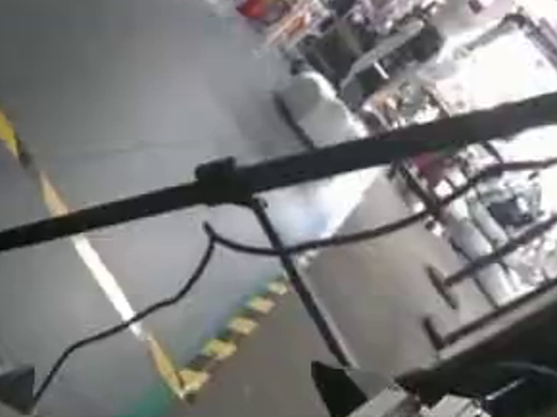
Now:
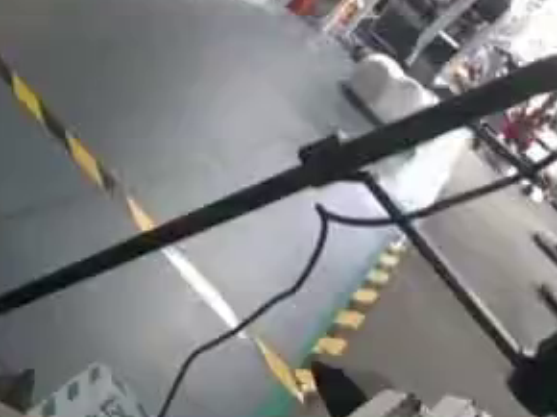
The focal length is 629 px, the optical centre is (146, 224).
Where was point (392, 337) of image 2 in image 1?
[280, 347]
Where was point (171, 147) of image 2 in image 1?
[96, 131]
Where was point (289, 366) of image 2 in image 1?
[174, 364]
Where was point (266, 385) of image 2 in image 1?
[148, 381]
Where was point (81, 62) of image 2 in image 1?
[18, 29]
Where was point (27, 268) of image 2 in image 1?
out of view
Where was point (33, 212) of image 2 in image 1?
out of view
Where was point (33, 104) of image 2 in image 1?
out of view
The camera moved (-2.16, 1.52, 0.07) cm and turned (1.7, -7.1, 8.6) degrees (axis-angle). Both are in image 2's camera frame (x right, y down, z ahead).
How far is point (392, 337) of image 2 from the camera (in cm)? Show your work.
In image 1: (280, 347)
Lens distortion: small
Without the rotation = (280, 347) rotated by (-1.7, 7.1, -8.6) degrees = (384, 343)
Shift in x = 384 - 392 = -8 px, too small to triangulate
Estimated depth ~ 151.0 cm
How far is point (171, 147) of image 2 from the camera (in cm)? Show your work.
In image 1: (96, 131)
Lens distortion: small
Without the rotation = (96, 131) rotated by (-1.7, 7.1, -8.6) degrees = (162, 153)
Shift in x = 162 - 171 = -9 px, too small to triangulate
Estimated depth ~ 151.2 cm
